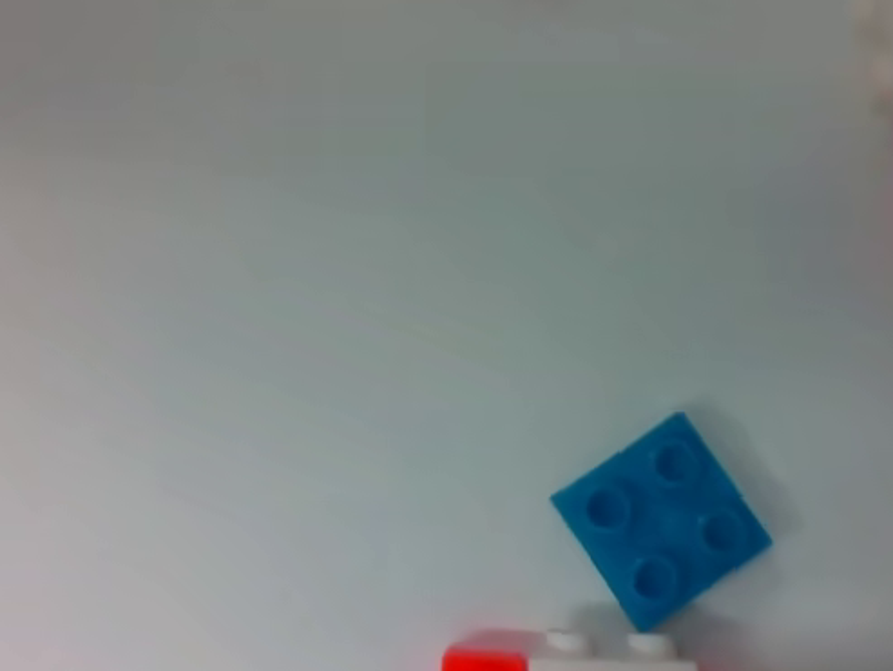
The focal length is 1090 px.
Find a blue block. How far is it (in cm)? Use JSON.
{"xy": [658, 515], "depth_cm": 20.8}
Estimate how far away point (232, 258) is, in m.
0.222
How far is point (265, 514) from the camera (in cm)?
21.7
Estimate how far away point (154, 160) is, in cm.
22.4
